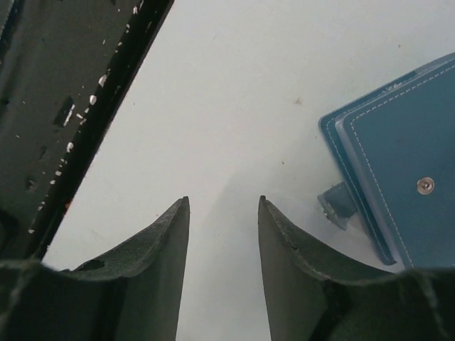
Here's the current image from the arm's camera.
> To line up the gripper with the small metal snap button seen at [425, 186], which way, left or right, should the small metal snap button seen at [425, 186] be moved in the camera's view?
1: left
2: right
1
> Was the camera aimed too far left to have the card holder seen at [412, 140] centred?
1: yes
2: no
1
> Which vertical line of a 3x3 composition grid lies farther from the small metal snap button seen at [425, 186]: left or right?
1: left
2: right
1
